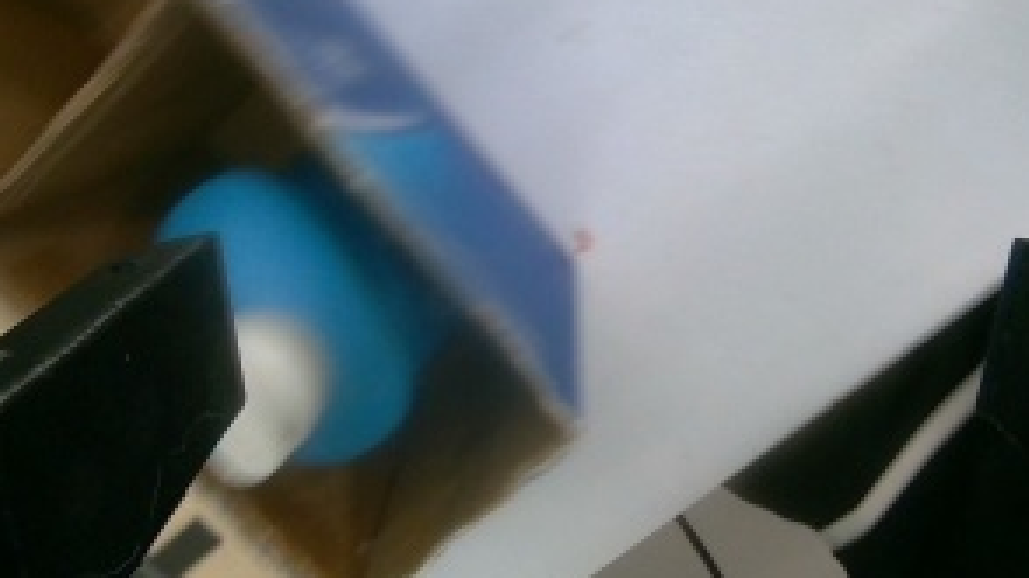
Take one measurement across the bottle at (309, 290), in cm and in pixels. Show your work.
Real size ≈ 8.0 cm
Endpoints: (285, 174), (346, 462)
Size in the image = sqrt((346 - 285)^2 + (462 - 174)^2) = 294 px
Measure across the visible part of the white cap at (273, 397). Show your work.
Real size ≈ 3.6 cm
Endpoints: (258, 482), (287, 320)
Size in the image = sqrt((287 - 258)^2 + (482 - 320)^2) = 165 px
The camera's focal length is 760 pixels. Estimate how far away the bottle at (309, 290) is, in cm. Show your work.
Distance = focal length * real size / size in the image = 760 * 8.0 / 294 = 20.7 cm
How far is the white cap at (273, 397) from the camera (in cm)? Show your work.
Distance = focal length * real size / size in the image = 760 * 3.6 / 165 = 16.6 cm
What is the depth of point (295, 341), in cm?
17.4
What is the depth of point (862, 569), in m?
0.499
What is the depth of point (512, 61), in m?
0.339
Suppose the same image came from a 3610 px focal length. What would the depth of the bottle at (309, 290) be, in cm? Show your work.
Distance = focal length * real size / size in the image = 3610 * 8.0 / 294 = 98.2 cm
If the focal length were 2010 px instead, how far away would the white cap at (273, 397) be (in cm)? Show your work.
Distance = focal length * real size / size in the image = 2010 * 3.6 / 165 = 43.9 cm
